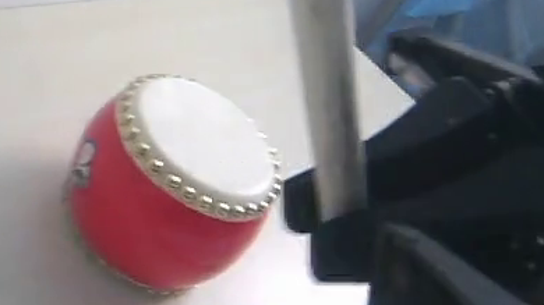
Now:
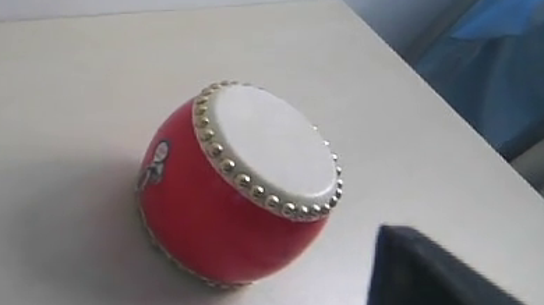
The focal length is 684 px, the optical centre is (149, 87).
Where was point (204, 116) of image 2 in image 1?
[128, 113]
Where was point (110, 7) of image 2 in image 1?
[41, 4]
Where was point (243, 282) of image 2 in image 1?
[183, 286]
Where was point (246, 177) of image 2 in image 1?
[175, 178]
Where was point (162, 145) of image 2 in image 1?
[87, 146]
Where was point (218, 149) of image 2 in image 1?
[144, 149]
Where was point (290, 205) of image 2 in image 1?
[224, 205]
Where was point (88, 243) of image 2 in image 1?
[15, 256]
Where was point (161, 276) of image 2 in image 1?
[95, 286]
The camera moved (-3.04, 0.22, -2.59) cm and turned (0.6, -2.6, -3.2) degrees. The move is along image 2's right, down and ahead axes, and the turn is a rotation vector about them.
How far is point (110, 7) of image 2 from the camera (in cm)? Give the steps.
In image 1: (41, 4)
Lens distortion: small
With the camera's turn undone = (41, 4) rotated by (-0.6, 2.6, 3.2) degrees = (77, 7)
Disparity in x = 77 − 110 = -33 px
Pixels from centre = 77 − 149 = -72 px
Depth = (focal length × move right − pixels from centre × move ahead) ÷ disparity = (684 × (-3.04) − (-72) × (-2.59)) ÷ (-33) = (-2079.36 − 186.48) ÷ (-33) = -2265.84 ÷ (-33) = 68.7 cm
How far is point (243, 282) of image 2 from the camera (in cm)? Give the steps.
In image 1: (183, 286)
Lens distortion: small
With the camera's turn undone = (183, 286) rotated by (-0.6, 2.6, 3.2) degrees = (203, 297)
Disparity in x = 203 − 243 = -40 px
Pixels from centre = 203 − 149 = 54 px
Depth = (focal length × move right − pixels from centre × move ahead) ÷ disparity = (684 × (-3.04) − 54 × (-2.59)) ÷ (-40) = (-2079.36 − (-139.86)) ÷ (-40) = -1939.5 ÷ (-40) = 48.5 cm
